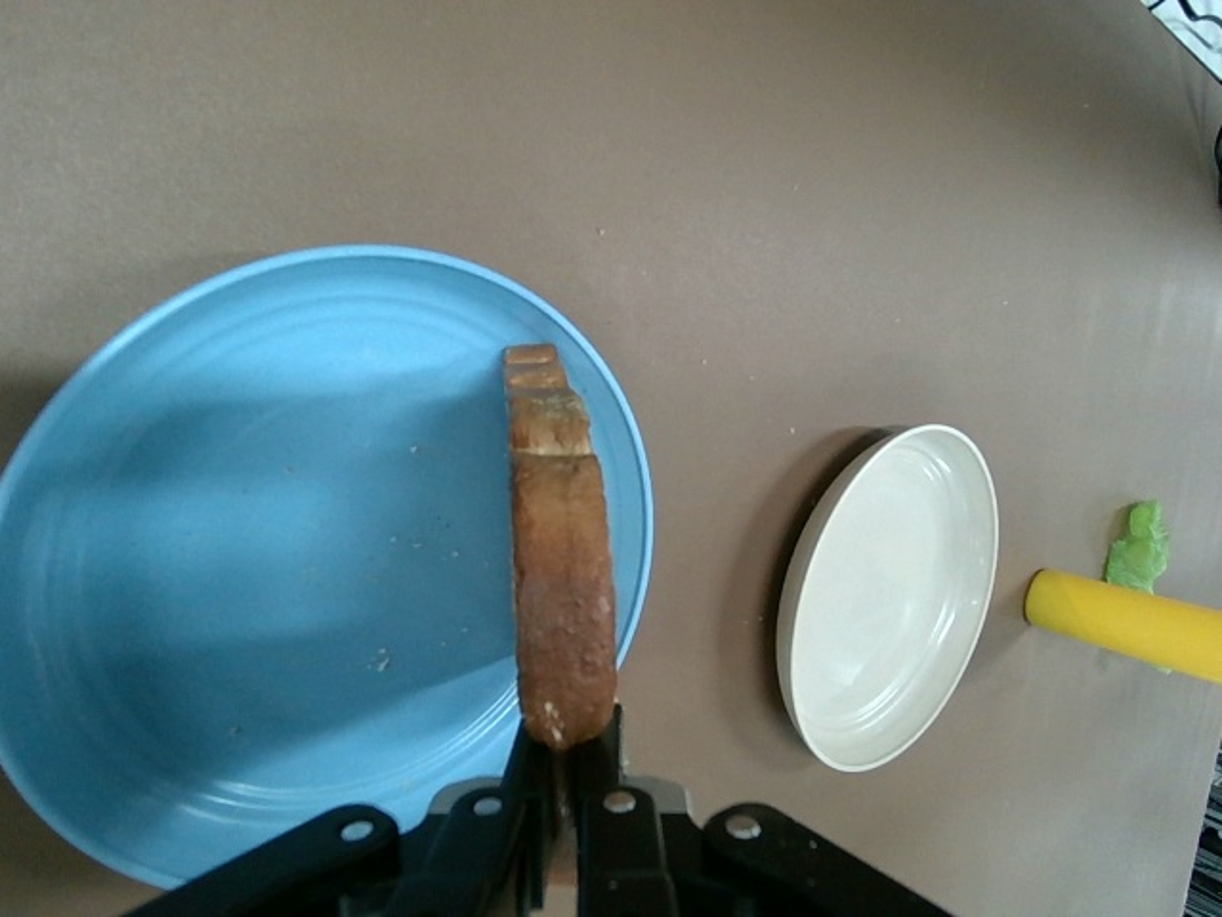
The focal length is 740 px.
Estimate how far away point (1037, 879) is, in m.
0.729
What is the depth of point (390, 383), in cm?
23.2
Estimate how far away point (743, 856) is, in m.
0.103
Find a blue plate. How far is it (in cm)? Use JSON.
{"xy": [256, 600], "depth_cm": 21.6}
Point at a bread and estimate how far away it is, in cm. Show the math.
Location: (562, 543)
Edge pixels: (514, 548), (607, 544)
Size in pixels = √((607 − 514)² + (548 − 544)²) = 93 px
Real size ≈ 1.7 cm
Depth = focal length × real size ÷ size in pixels = 740 × 1.7 ÷ 93 = 13.5 cm
